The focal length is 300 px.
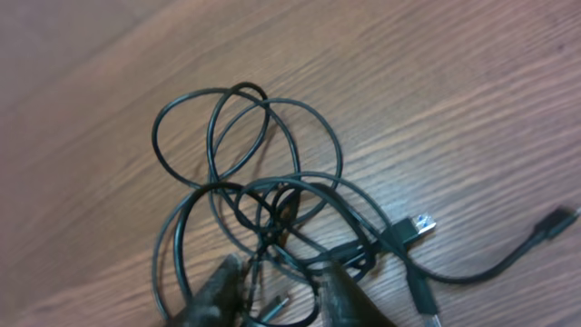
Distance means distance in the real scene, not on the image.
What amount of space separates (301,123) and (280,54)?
0.099m

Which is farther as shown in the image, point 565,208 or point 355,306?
point 565,208

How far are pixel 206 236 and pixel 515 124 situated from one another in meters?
0.279

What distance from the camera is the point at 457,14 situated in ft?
0.906

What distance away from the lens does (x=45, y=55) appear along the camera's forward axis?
47.4 centimetres

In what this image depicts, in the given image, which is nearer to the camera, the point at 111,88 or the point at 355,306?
the point at 355,306

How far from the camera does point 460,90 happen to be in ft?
0.816

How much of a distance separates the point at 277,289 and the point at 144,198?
187 millimetres

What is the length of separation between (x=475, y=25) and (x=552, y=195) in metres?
0.161

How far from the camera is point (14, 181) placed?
0.436 meters

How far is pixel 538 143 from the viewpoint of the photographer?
21.4 centimetres

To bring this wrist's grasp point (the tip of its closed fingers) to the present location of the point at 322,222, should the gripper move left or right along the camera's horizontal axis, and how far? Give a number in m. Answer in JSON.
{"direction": "right", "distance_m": 0.029}

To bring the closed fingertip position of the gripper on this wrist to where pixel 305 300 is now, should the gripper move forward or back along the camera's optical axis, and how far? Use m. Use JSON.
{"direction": "forward", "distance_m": 0.137}

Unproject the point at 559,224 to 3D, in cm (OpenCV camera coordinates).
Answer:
(17.3, 4.0, 18.6)

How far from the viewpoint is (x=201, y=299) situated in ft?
0.215

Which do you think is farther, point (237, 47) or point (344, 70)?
point (237, 47)

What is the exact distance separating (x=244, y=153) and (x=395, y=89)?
158mm

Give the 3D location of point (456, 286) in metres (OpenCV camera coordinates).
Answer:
(0.115, 0.085, 0.200)

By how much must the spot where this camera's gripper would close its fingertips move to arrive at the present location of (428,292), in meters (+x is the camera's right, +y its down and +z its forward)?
(0.092, 0.051, 0.097)

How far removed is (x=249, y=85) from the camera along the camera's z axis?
0.323 meters

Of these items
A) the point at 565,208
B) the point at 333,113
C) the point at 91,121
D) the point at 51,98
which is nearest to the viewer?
the point at 565,208

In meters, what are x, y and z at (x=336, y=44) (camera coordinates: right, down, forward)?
(0.052, -0.126, 0.315)

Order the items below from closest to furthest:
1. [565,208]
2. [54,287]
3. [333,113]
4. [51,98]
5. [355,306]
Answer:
[355,306] < [565,208] < [333,113] < [54,287] < [51,98]

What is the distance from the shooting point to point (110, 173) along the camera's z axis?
36.6 centimetres

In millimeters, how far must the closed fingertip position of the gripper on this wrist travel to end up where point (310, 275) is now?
149

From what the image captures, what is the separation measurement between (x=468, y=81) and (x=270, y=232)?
212mm

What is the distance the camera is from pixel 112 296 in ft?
0.978
